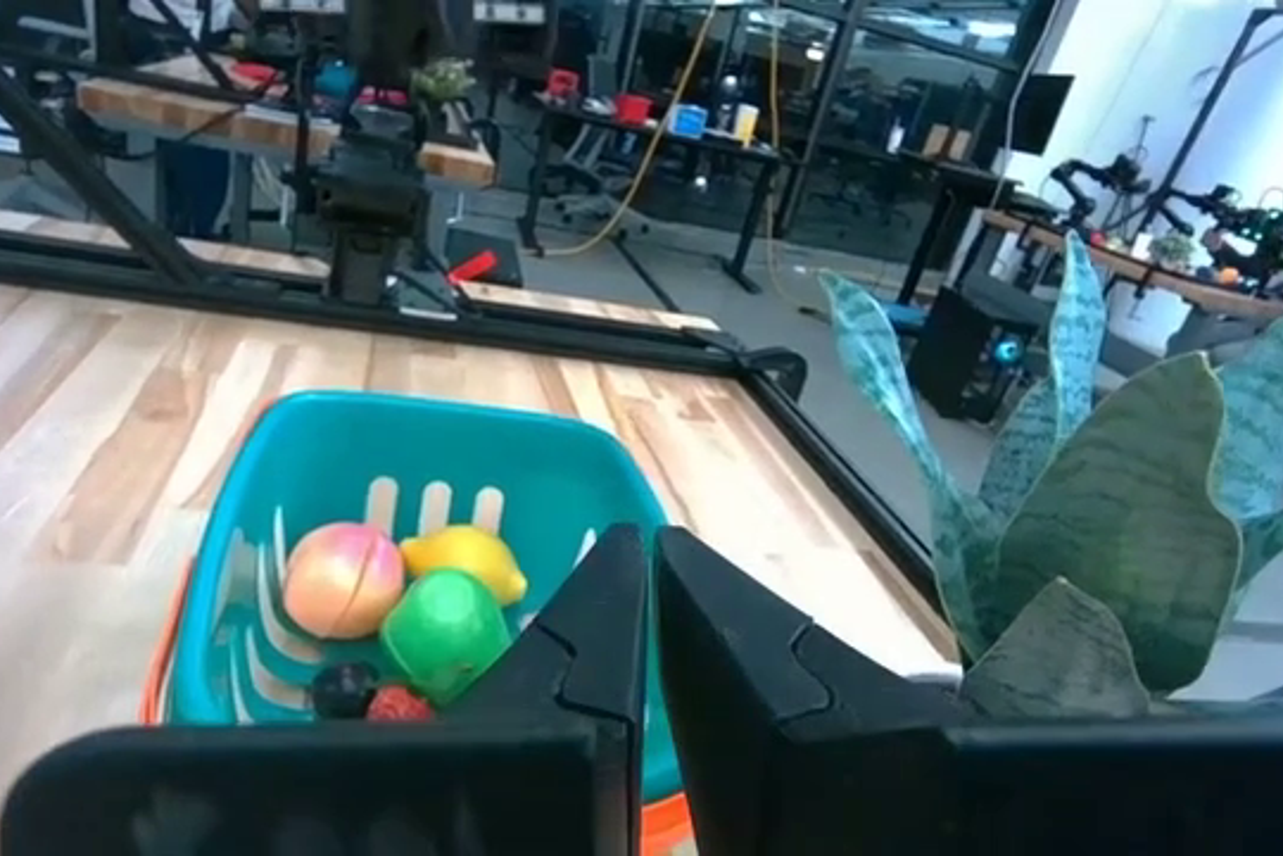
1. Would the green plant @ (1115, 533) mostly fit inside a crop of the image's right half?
yes
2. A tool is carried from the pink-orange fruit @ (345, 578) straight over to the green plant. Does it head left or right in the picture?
right
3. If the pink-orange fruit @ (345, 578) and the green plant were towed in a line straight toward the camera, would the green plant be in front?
yes
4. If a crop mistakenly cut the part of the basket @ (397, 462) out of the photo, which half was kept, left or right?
right
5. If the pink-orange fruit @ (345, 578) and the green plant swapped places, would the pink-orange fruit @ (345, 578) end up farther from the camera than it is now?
no
